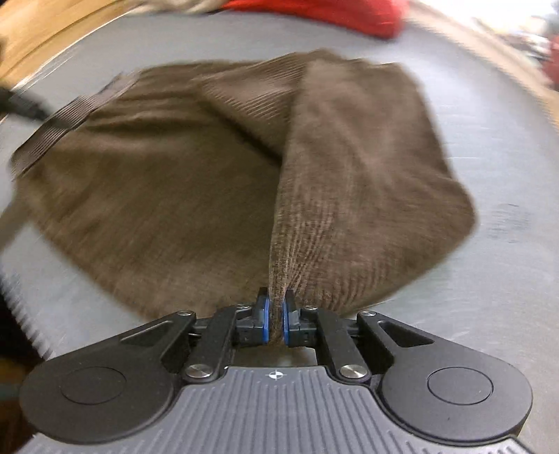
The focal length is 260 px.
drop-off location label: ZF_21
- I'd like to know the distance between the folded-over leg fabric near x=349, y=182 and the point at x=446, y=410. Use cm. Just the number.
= 17.3
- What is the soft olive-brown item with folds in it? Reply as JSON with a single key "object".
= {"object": "folded garment"}
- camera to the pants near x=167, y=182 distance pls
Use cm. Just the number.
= 20.5
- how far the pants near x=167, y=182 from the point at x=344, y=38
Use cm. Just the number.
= 59.4
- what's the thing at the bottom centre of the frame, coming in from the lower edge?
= a two-fingered robot gripper
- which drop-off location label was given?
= ZF_21
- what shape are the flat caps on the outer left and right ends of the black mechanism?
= They are round, like discs.
